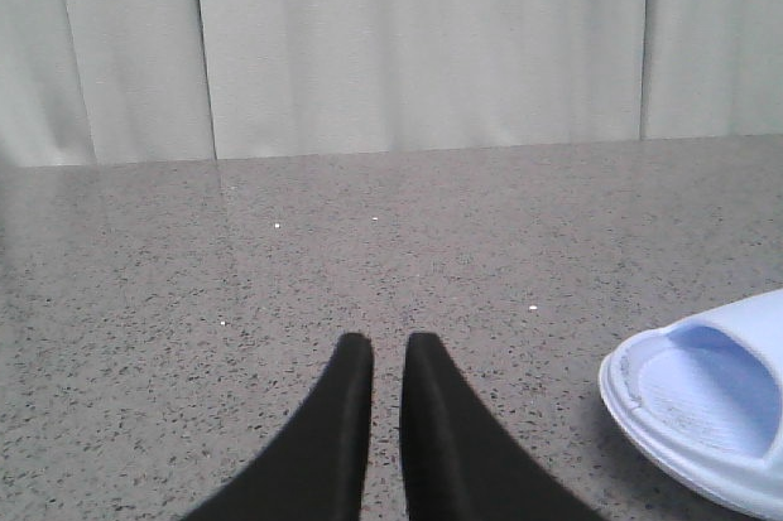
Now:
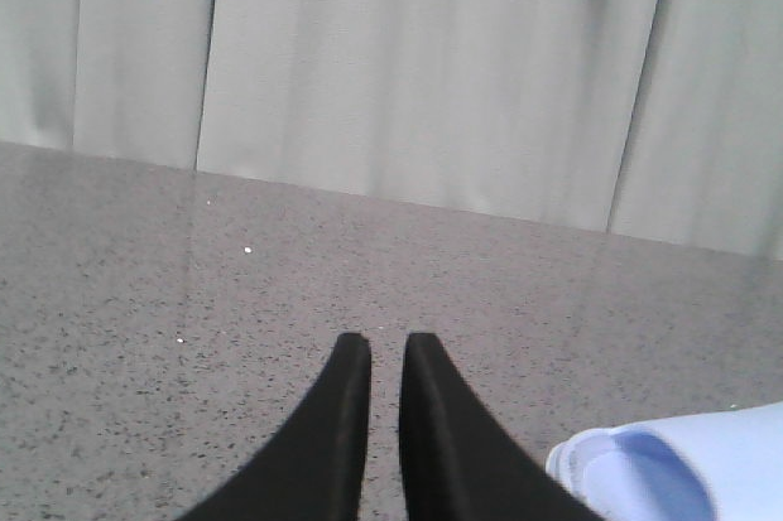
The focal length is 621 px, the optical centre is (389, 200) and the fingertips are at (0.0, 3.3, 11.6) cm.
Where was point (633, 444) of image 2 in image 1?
[689, 339]
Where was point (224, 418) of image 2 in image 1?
[275, 388]
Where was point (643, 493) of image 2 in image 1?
[708, 385]
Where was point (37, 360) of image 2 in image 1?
[89, 366]
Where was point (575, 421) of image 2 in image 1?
[629, 329]
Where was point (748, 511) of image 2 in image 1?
out of view
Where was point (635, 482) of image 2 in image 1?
[698, 375]
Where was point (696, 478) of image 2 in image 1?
[760, 363]
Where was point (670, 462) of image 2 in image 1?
[731, 351]
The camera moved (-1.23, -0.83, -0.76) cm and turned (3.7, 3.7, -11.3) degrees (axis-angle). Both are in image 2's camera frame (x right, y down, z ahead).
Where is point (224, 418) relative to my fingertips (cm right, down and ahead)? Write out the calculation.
Same point in image 1: (275, 388)
Lens distortion: small
Corrected for the turn = (275, 388) rotated by (-3.7, -3.7, 11.3) degrees = (190, 405)
Parallax in x = 190 − 224 = -34 px
Pixels from centre = 190 − 389 = -199 px
Depth = (focal length × move right − pixels from centre × move ahead) ÷ parallax = (621 × (-1.23) − (-199) × (-0.76)) ÷ (-34) = (-763.83 − 151.24) ÷ (-34) = -915.07 ÷ (-34) = 26.9 cm
Right of the camera ≈ -7.1 cm
Down from the camera ≈ 9.3 cm
Offset = (right, down, depth) − fingertips = (-7.1, 9.3, 26.9) − (0.0, 3.3, 11.6) = (-7.1, 6.0, 15.3) cm
Between the fingers? no
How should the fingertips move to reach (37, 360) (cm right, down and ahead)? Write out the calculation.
Same point in image 1: (89, 366)
Lens distortion: small
Corrected for the turn = (89, 366) rotated by (-3.7, -3.7, 11.3) degrees = (0, 346)
Parallax in x = 0 − 37 = -37 px
Pixels from centre = 0 − 389 = -389 px
Depth = (focal length × move right − pixels from centre × move ahead) ÷ parallax = (621 × (-1.23) − (-389) × (-0.76)) ÷ (-37) = (-763.83 − 295.64) ÷ (-37) = -1059.47 ÷ (-37) = 28.6 cm
Right of the camera ≈ -16.0 cm
Down from the camera ≈ 7.3 cm
Offset = (right, down, depth) − fingertips = (-16.0, 7.3, 28.6) − (0.0, 3.3, 11.6) = (-16.0, 4.0, 17.0) cm
Between the fingers? no
